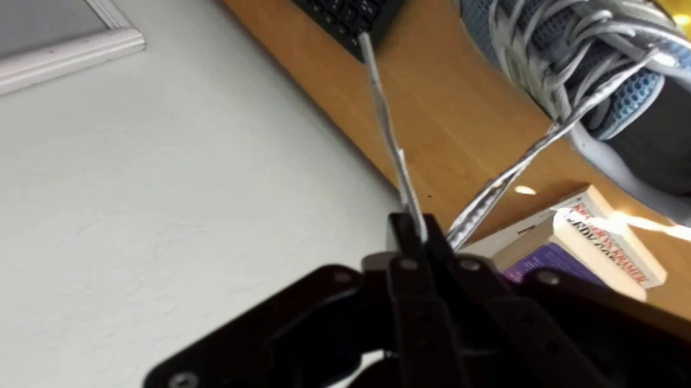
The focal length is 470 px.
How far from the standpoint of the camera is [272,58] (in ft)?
2.117

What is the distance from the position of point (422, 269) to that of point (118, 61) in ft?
1.756

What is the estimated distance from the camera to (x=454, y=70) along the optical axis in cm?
46.8

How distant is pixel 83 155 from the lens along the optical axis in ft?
1.549

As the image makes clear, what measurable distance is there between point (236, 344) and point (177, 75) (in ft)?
1.768

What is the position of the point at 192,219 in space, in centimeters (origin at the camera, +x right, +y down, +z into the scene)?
(-16.2, 2.7, 49.4)

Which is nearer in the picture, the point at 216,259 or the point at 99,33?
the point at 216,259

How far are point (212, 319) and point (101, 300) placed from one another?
0.102 metres

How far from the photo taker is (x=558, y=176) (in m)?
0.461

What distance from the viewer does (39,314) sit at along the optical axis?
393mm

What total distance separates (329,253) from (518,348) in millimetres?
465

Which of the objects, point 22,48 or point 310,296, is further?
point 22,48

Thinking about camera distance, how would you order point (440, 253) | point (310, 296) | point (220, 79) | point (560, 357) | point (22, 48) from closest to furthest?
1. point (560, 357)
2. point (310, 296)
3. point (440, 253)
4. point (22, 48)
5. point (220, 79)

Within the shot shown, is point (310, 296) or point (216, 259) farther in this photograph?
point (216, 259)

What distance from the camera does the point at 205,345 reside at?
9.3 cm

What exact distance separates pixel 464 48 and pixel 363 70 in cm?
12.3

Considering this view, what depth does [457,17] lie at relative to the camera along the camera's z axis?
440 millimetres

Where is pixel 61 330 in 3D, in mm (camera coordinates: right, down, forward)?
(-243, 117, 394)

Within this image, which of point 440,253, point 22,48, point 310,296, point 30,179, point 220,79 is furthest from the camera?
point 220,79

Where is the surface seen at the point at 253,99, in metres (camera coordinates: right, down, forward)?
(-0.119, -0.121, 0.601)

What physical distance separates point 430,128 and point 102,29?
0.397 meters

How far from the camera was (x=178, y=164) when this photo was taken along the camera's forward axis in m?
0.515

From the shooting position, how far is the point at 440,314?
99mm
